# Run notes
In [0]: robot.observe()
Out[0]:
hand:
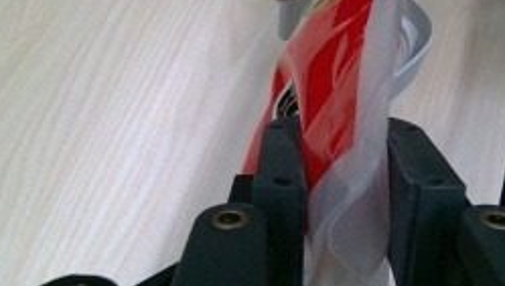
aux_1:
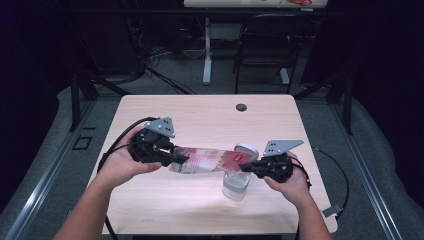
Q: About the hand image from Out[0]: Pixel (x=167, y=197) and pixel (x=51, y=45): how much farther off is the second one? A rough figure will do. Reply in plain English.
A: Pixel (x=51, y=45) sits deeper in the scene than pixel (x=167, y=197), by 0.06 metres.
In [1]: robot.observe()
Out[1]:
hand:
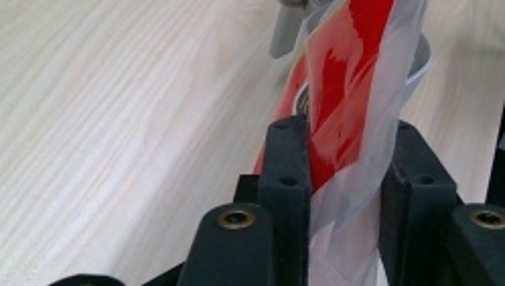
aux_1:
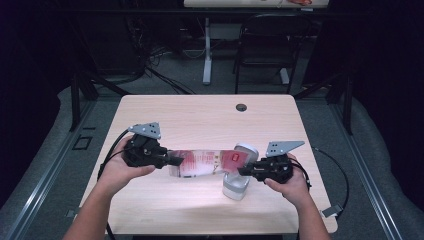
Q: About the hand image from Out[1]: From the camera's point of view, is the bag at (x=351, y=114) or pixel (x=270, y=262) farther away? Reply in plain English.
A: Between the bag at (x=351, y=114) and pixel (x=270, y=262), the one that lies farther from the camera is the bag at (x=351, y=114).
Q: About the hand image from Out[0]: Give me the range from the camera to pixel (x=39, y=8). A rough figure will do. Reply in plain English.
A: Pixel (x=39, y=8) lies at roughly 0.42 metres from the camera.
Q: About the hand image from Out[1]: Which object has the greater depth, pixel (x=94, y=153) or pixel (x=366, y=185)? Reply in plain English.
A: Of pixel (x=94, y=153) and pixel (x=366, y=185), the one with the larger depth is pixel (x=94, y=153).
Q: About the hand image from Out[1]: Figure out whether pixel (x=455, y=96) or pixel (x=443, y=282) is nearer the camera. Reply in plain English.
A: Of pixel (x=443, y=282) and pixel (x=455, y=96), the lower depth value goes to pixel (x=443, y=282).
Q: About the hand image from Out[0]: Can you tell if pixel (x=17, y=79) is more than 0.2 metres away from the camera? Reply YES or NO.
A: YES
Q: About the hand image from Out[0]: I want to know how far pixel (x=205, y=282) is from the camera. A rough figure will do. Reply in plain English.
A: The distance between the lens and pixel (x=205, y=282) is 0.06 metres.
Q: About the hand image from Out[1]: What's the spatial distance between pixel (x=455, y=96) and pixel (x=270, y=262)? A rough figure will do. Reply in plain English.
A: The real-world distance between pixel (x=455, y=96) and pixel (x=270, y=262) is approximately 0.37 metres.
